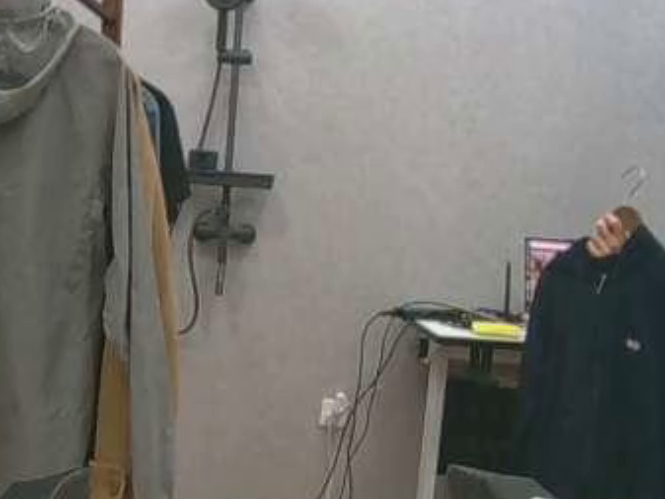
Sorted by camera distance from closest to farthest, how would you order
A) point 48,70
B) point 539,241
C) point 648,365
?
point 48,70, point 648,365, point 539,241

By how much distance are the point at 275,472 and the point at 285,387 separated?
284 mm

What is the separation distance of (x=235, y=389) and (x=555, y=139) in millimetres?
1267

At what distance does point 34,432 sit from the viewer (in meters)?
0.95

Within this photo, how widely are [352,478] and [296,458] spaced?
0.19m

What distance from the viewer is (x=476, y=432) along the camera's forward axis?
2.33 metres

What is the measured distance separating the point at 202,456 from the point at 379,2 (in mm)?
1523

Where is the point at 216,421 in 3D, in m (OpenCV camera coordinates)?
(-0.375, 0.554, 2.450)

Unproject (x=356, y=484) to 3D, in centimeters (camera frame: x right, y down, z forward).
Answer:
(7.4, 76.1, 249.9)

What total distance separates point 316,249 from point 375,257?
18.8 cm

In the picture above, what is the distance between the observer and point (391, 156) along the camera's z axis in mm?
2479

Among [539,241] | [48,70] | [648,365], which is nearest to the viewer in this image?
[48,70]

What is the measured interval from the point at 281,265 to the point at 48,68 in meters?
1.54

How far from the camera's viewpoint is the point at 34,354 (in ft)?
3.15

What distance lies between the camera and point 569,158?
8.352ft

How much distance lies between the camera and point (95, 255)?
990 mm

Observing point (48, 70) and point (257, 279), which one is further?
point (257, 279)

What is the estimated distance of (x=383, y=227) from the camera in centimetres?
248.7

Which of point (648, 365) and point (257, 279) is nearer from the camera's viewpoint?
point (648, 365)

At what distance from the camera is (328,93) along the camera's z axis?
244.7cm

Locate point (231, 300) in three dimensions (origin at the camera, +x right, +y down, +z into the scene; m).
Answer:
(-0.321, 0.164, 2.440)

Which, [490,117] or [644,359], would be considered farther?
[490,117]

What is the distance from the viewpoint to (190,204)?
237.3 centimetres
